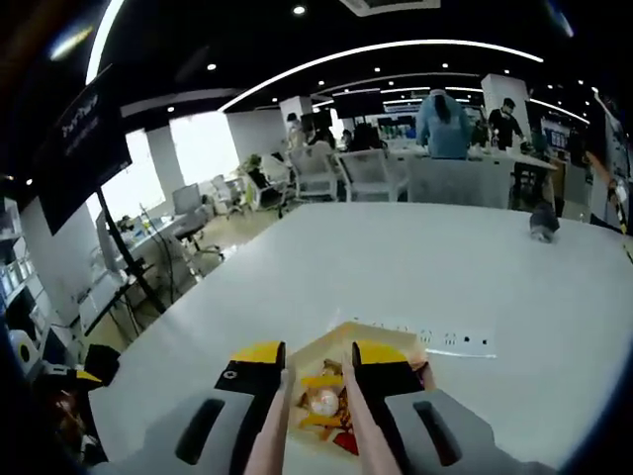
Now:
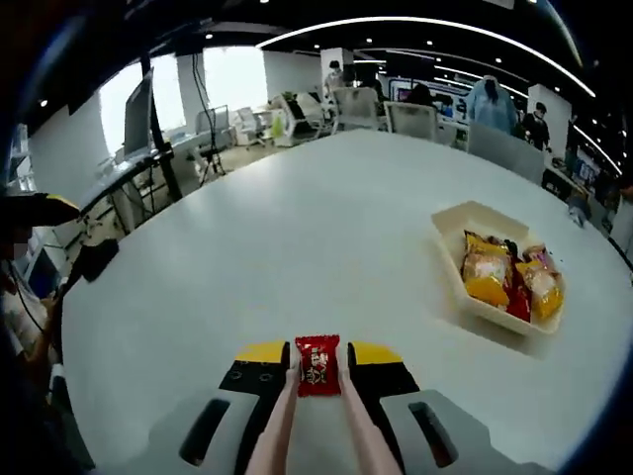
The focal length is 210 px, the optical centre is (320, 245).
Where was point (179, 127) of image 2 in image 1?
[159, 204]
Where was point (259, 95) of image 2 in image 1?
[231, 158]
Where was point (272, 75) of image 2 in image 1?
[239, 137]
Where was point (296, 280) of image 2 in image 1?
hidden
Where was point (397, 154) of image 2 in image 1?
[318, 247]
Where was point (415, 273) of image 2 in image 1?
hidden
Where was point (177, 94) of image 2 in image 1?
[152, 171]
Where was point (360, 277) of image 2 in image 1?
hidden
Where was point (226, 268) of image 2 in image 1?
[178, 389]
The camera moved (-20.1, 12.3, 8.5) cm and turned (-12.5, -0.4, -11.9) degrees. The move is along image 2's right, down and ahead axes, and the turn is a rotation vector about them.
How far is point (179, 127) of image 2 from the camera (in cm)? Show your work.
Same point in image 1: (159, 204)
Lens distortion: too large to triangulate
Depth ≈ 309.5 cm
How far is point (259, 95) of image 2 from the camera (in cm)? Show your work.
Same point in image 1: (231, 158)
Lens distortion: too large to triangulate
Depth ≈ 411.4 cm
